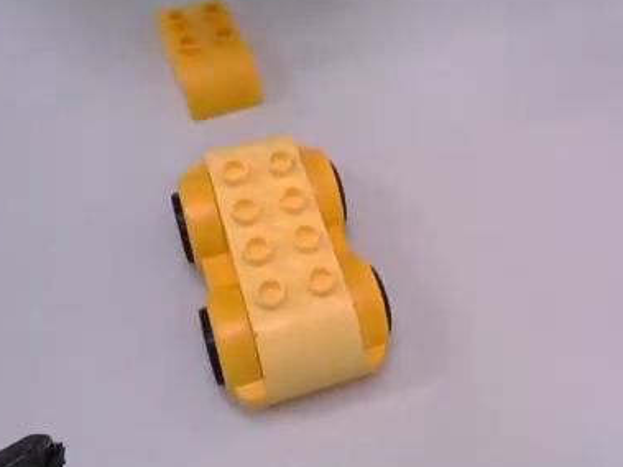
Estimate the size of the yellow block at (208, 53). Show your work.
True size ≈ 5.2 cm
Edges: (194, 3), (226, 112)
Size in the image = √((226 - 194)² + (112 - 3)²) = 114 px
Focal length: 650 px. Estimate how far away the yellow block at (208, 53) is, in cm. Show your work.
Depth = focal length · true size / size in the image = 650 · 5.2 / 114 = 29.6 cm
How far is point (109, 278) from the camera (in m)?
0.237
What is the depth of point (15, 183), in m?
0.254
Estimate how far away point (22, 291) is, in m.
0.231
